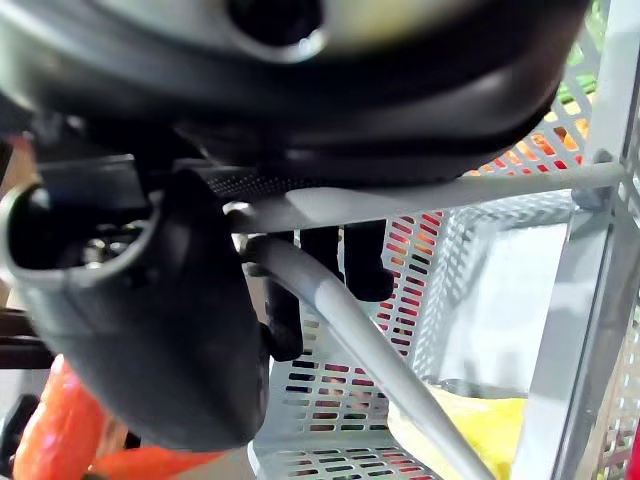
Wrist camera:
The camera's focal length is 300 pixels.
**Who's closer to the camera, the spot at (x=457, y=153) or the spot at (x=516, y=188)?**
Comparing the spot at (x=457, y=153) with the spot at (x=516, y=188), the nearer to the camera is the spot at (x=457, y=153).

**Where along the depth axis is the spot at (x=356, y=323), counting from the camera (inches)?**
Seen from the camera, the spot at (x=356, y=323) lies at a depth of 3.0 inches.

**Is the spot at (x=556, y=433) nearer to the point the photo was taken from than the spot at (x=249, y=224)?**
no

